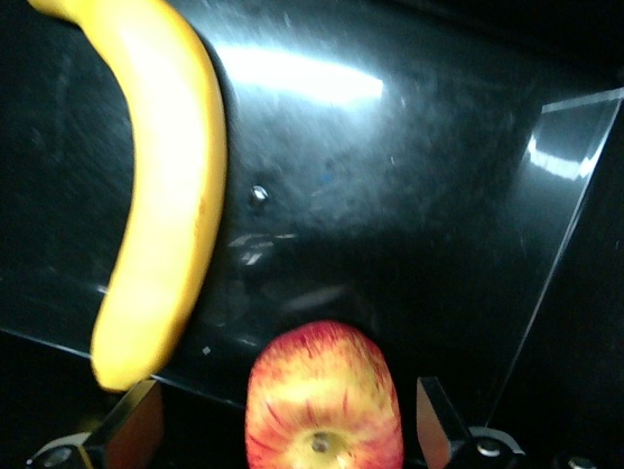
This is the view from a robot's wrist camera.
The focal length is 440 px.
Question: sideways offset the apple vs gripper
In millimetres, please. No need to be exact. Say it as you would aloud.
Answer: right eleven millimetres

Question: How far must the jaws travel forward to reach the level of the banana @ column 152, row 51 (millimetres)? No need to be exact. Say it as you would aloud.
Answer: twenty-two millimetres

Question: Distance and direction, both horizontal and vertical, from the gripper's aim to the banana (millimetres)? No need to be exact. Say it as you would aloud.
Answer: left fifty-seven millimetres; up one hundred thirty-one millimetres

